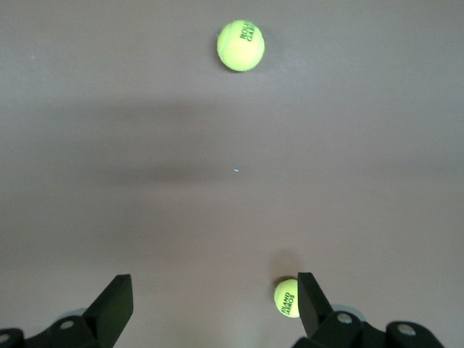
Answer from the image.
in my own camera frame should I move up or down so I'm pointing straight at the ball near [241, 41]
Shift up, then it points at the ball near [241, 41].

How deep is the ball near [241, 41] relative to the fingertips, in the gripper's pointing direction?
Something like 9.6 inches.

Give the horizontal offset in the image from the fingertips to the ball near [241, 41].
It comes to 0.9 inches right.

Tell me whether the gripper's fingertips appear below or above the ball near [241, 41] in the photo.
In the photo, the gripper's fingertips are below the ball near [241, 41].

